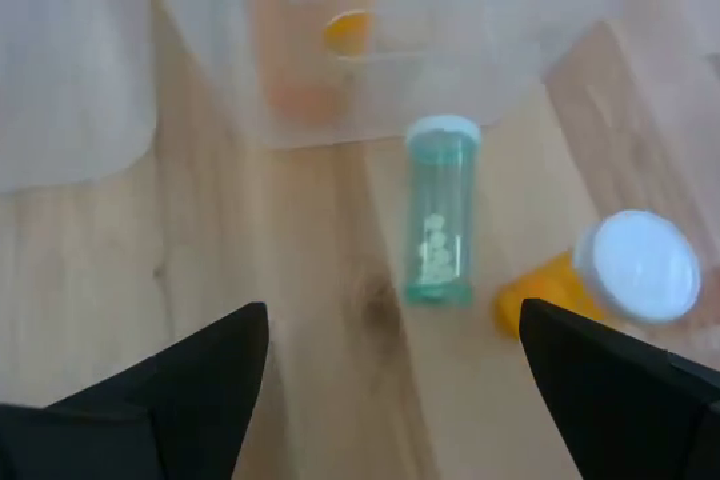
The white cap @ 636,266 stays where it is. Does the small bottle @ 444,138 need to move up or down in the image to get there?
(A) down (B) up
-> (A)
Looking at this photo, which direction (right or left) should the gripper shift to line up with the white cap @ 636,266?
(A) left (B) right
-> (B)
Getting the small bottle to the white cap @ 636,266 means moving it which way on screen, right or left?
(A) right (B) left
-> (A)
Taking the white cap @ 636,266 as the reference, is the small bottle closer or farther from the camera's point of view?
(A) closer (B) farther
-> (B)
